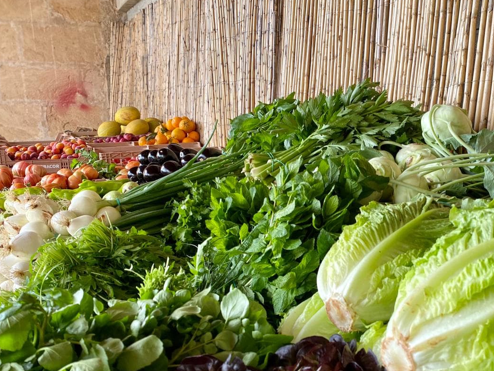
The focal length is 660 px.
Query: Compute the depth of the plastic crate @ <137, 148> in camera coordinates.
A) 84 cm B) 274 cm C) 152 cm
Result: B) 274 cm
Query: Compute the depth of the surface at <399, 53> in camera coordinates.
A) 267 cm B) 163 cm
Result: B) 163 cm
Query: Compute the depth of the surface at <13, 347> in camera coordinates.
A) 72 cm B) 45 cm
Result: A) 72 cm
